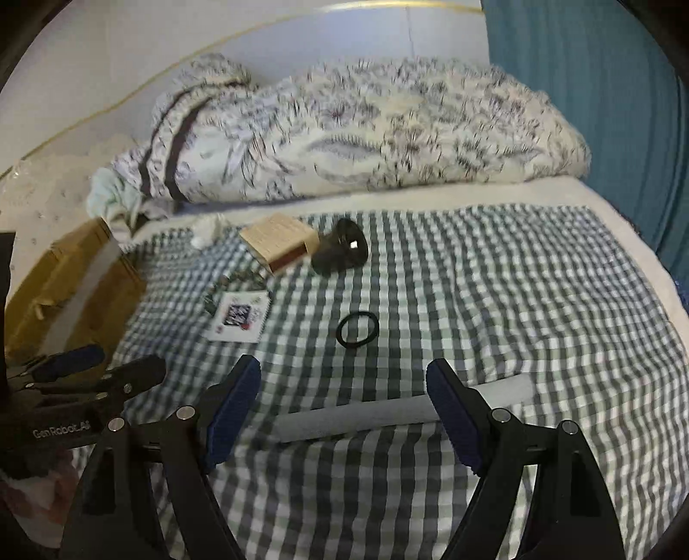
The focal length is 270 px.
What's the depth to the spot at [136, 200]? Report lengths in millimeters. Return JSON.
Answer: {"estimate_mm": 515}
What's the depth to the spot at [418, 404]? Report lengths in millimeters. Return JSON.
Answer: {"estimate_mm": 177}
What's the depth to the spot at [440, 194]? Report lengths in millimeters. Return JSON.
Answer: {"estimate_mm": 414}
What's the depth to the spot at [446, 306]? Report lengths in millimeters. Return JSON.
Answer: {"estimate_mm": 244}
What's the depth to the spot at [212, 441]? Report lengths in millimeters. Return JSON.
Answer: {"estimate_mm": 62}
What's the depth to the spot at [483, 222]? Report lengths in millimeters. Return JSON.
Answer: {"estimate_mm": 323}
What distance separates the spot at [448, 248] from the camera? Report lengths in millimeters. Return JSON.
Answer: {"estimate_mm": 303}
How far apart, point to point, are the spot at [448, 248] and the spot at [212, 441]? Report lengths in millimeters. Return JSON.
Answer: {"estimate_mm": 307}
